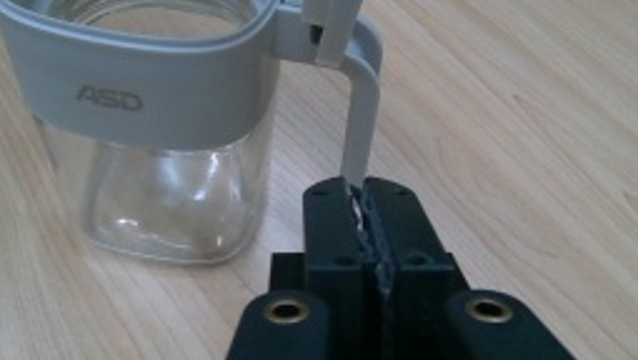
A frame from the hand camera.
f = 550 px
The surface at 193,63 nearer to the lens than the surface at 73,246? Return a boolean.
True
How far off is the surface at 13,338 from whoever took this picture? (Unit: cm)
18.1cm
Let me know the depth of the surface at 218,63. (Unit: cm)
13.2cm
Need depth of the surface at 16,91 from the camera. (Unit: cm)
25.1cm
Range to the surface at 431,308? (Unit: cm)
7.3cm
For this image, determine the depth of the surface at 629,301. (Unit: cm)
22.5cm
